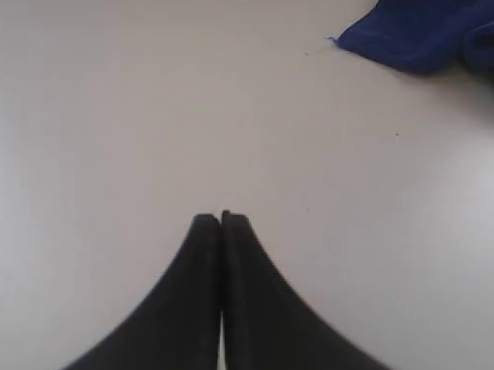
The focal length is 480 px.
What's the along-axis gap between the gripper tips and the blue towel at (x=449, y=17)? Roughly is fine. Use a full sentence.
Projected onto the approach axis, the distance from the fingertips to the blue towel at (x=449, y=17) comes to 31 cm.
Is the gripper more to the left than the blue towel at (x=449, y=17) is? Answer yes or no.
yes
